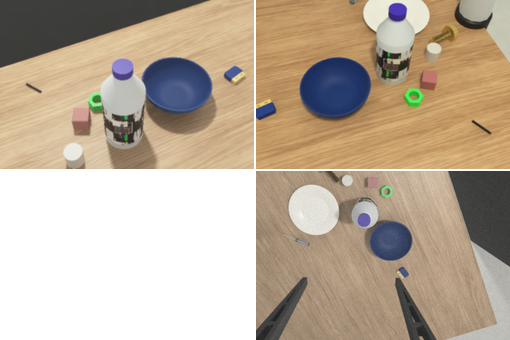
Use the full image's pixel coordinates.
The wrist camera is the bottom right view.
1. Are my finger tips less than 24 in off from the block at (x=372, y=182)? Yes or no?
yes
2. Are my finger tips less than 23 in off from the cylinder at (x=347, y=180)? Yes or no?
yes
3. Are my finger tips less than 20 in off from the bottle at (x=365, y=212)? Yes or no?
yes
